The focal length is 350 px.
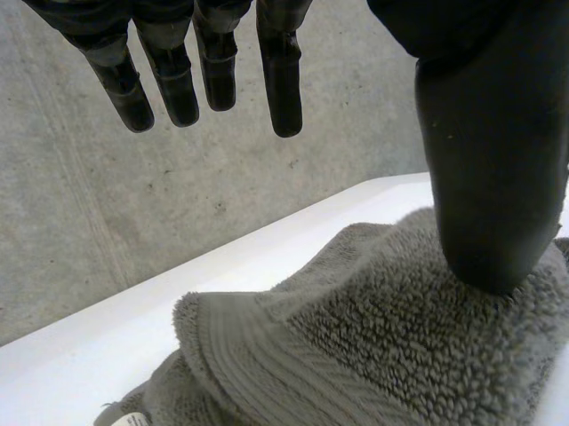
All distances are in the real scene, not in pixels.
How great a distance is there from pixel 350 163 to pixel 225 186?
366 millimetres

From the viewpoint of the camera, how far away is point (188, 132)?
650 millimetres

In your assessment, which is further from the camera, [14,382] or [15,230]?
[15,230]

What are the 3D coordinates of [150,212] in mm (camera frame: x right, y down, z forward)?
(-235, -6, 608)

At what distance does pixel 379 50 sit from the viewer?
0.973 metres

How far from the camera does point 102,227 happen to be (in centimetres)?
56.3

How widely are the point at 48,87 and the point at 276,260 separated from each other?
432 mm

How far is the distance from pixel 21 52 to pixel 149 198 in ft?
0.900

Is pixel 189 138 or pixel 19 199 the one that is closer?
pixel 19 199

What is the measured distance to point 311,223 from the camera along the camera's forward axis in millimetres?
650

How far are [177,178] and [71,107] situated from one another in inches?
7.70

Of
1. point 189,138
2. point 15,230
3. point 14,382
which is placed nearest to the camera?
point 14,382

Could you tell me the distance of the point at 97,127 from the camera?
0.560 metres

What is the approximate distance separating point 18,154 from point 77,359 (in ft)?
1.025

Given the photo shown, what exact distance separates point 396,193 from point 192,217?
1.295 ft

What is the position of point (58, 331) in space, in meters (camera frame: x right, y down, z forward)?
(-0.319, 0.162, 0.485)

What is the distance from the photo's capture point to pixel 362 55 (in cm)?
93.3

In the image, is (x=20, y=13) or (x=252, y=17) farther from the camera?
(x=252, y=17)

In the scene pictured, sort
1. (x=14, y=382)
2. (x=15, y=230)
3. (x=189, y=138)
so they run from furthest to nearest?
(x=189, y=138), (x=15, y=230), (x=14, y=382)

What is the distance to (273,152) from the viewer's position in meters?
0.764

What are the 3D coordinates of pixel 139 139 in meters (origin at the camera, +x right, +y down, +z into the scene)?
(-0.252, -0.132, 0.598)

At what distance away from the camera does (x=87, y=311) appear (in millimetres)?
531

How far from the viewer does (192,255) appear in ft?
2.138
